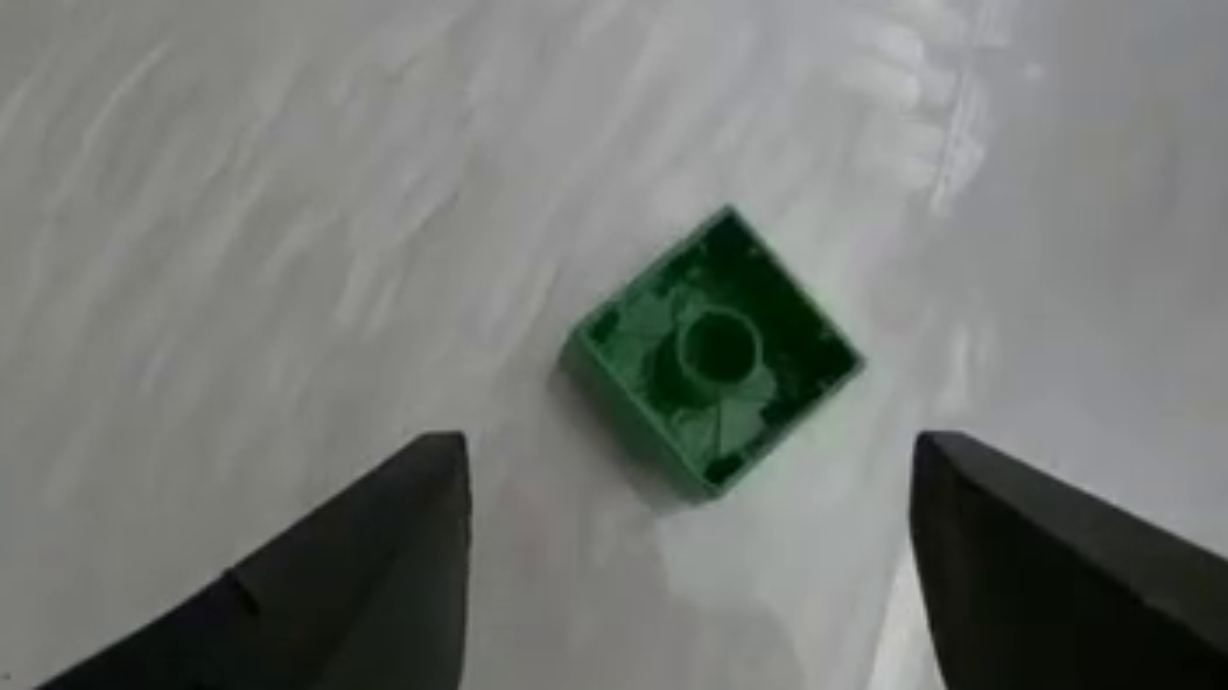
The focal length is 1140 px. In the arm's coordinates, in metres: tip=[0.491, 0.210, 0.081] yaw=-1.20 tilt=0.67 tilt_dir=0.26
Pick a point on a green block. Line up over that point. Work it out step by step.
Green block: at (715, 355)
Where the gripper would land: (599, 562)
Error right in the image ~ 0.016 m
Error up in the image ~ 0.029 m
Image right, in the arm's axes = (cos(yaw), sin(yaw)) = (cos(-1.20), sin(-1.20)) = (0.362, -0.932)
Image up, in the arm's axes = (-sin(yaw), cos(yaw)) = (0.932, 0.362)
Move = error right * image right + error up * image up = 0.016 * (0.362, -0.932) + 0.029 * (0.932, 0.362) = (0.033, -0.004) m
Target = tip + move = (0.491, 0.210) + (0.033, -0.004) = (0.524, 0.206) m
Length of the move = sqrt(0.033**2 + (-0.004)**2) = 0.033 m
Lined up before the move (within 0.02 m)? 0.033 >= 0.02, so no
